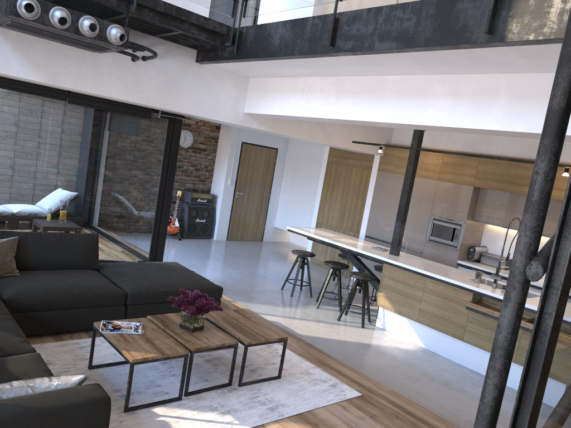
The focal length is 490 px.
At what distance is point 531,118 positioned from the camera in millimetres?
3746

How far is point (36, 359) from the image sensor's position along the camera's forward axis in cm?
281

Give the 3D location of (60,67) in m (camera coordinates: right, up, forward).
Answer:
(-2.25, 1.54, 4.95)

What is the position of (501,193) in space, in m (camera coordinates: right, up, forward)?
(3.12, 0.40, 7.15)

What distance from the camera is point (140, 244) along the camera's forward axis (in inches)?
259

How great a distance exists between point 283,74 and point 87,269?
119 inches

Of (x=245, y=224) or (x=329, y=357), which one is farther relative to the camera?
(x=245, y=224)

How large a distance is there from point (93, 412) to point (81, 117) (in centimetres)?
474

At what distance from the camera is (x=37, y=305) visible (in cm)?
383

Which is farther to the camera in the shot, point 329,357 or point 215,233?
point 215,233

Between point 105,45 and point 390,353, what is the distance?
431 centimetres

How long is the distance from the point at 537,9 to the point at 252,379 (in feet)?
10.4

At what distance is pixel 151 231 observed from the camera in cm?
661

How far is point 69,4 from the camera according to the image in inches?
190

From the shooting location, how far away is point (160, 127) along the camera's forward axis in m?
6.41

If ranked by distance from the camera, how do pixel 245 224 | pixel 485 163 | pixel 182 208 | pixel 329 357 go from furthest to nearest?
pixel 245 224
pixel 182 208
pixel 485 163
pixel 329 357

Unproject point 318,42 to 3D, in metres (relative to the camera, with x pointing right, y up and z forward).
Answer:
(0.29, 1.57, 4.34)

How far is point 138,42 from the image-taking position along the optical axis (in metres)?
5.39

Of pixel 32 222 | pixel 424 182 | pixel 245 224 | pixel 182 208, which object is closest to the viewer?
pixel 32 222

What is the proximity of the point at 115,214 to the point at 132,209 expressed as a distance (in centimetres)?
22

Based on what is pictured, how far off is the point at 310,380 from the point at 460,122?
2475mm

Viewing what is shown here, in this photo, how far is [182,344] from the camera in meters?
3.43
